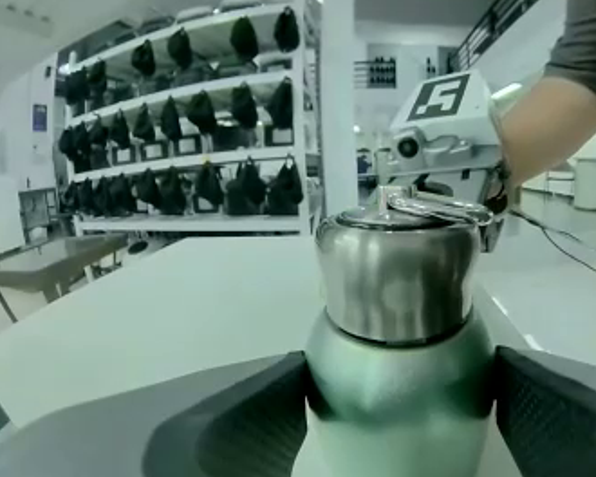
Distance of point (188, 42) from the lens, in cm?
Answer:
around 153.8 cm
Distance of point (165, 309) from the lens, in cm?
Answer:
around 35.0 cm
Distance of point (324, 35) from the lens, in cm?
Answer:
around 172.1 cm
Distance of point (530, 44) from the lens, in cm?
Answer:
around 247.2 cm
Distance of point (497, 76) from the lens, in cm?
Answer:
around 382.1 cm
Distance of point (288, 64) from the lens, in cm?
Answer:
around 157.2 cm
